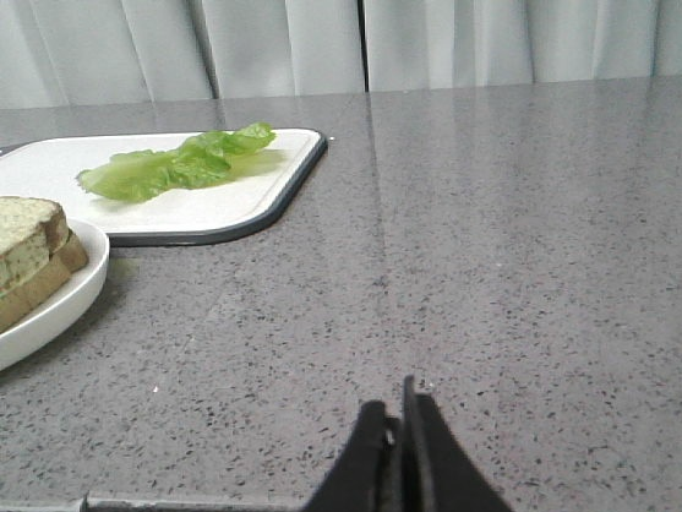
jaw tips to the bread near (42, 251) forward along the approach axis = 20.1 cm.
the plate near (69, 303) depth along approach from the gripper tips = 16.6 cm.
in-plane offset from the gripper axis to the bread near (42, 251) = Left 18.4 cm, down 2.6 cm.
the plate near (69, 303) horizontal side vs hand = Left.
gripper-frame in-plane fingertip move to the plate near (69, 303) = Left 15.5 cm, down 4.0 cm.
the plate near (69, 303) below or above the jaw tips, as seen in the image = Above.
